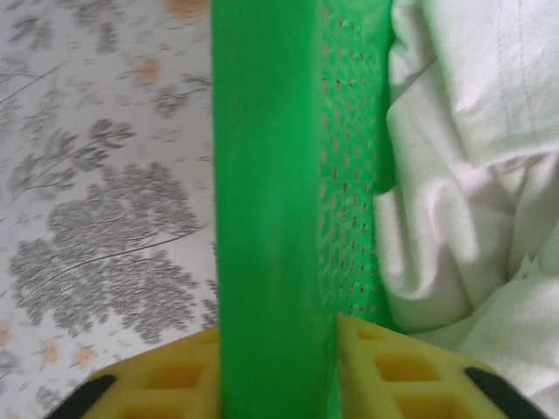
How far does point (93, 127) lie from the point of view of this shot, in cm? 20.2 cm.
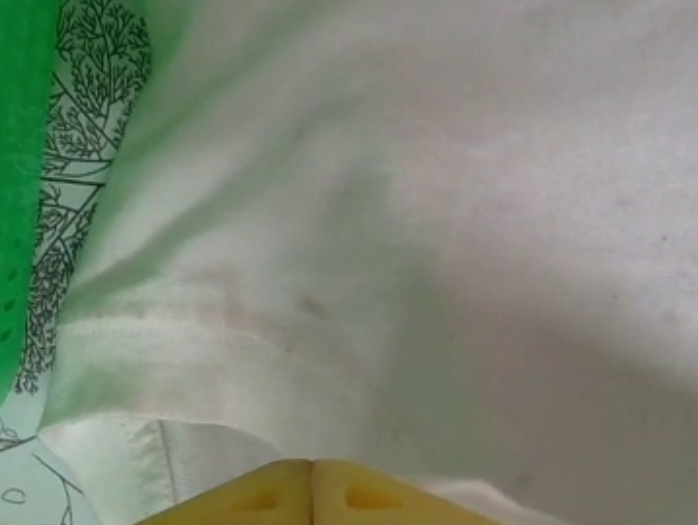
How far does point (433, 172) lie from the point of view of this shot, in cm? 17.1 cm.
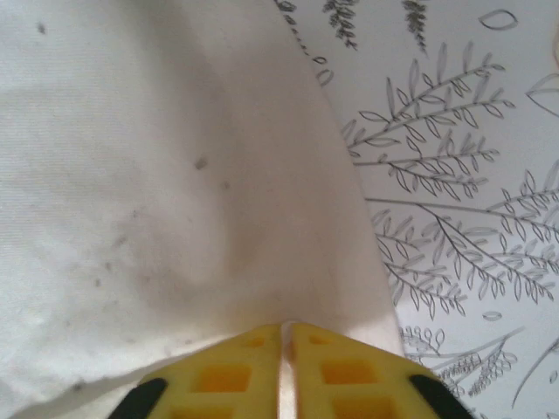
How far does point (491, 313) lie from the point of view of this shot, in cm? 10.5 cm.
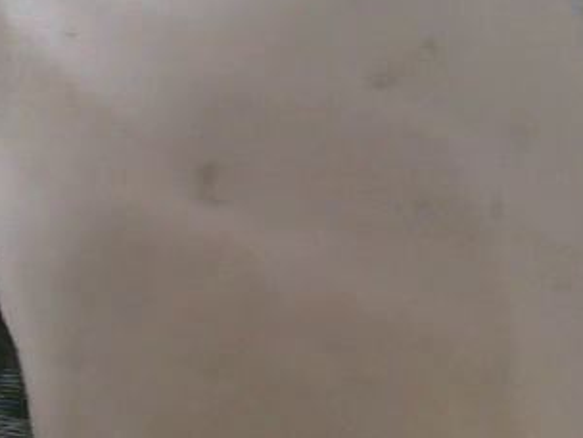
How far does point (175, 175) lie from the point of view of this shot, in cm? 10.2 cm.
